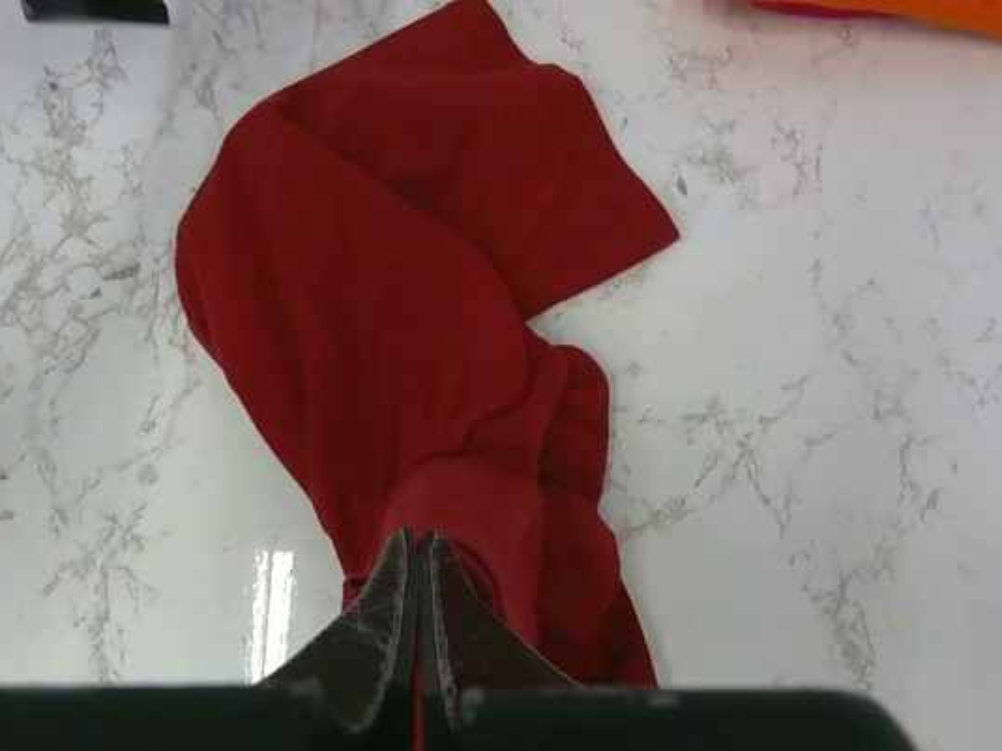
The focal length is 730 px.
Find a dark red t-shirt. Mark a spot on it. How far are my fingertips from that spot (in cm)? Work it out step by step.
Where the fingertips would meet: at (419, 553), depth ≈ 14.9 cm
Dark red t-shirt: at (396, 281), depth ≈ 43.3 cm
Ahead = object depth - fingertip depth = 43.3 - 14.9 = 28.4 cm
Right of the fingertips ≈ -1.8 cm
Down from the fingertips ≈ -12.1 cm
Straight-line distance = √(ahead² + right² + down²) = √(28.4² + (-1.8)² + (-12.1)²) = 30.9 cm
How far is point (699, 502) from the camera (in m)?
0.406
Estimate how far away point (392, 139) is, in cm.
43.5
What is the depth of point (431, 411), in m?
0.407
